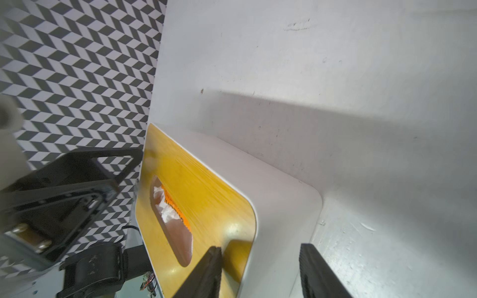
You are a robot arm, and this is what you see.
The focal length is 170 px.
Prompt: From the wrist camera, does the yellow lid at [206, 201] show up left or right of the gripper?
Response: left

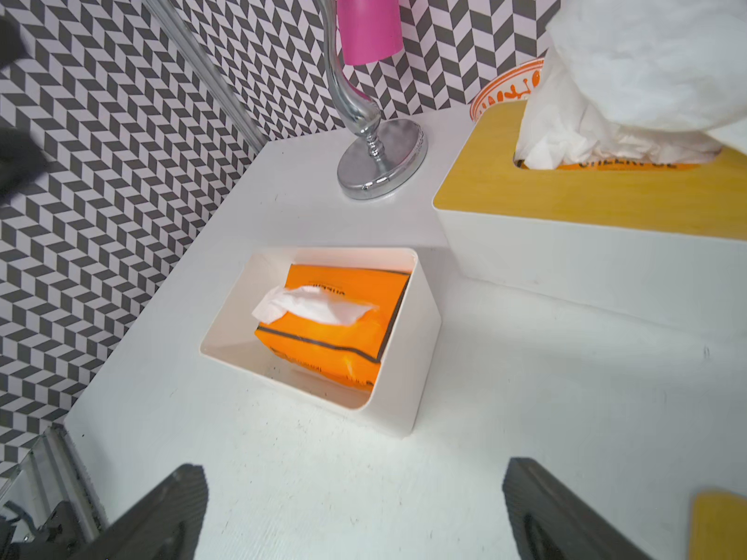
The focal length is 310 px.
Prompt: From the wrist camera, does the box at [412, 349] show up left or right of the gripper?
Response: right

